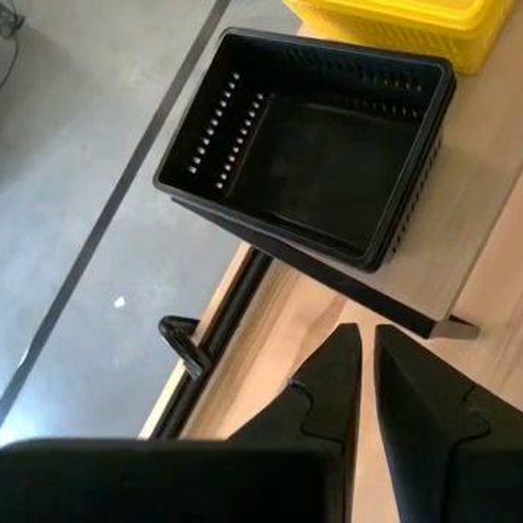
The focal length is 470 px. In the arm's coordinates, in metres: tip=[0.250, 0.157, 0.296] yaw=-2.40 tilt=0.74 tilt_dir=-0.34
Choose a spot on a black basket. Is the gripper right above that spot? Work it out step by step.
Black basket: pixel (305, 146)
Where the gripper would land: (498, 388)
Offset right in the image ≈ -0.102 m
Offset up in the image ≈ 0.165 m
Image right, in the arm's axes = (cos(yaw), sin(yaw)) = (cos(-2.40), sin(-2.40)) = (-0.737, -0.675)
Image up, in the arm's axes = (-sin(yaw), cos(yaw)) = (0.675, -0.737)
Move = offset right * image right + offset up * image up = -0.102 * (-0.737, -0.675) + 0.165 * (0.675, -0.737) = (0.187, -0.053) m
Target = tip + move = (0.250, 0.157) + (0.187, -0.053) = (0.437, 0.104) m
Length of the move = sqrt(0.187^2 + (-0.053)^2) = 0.194 m
Lined up (within 0.02 m)? 0.194 >= 0.02, so no
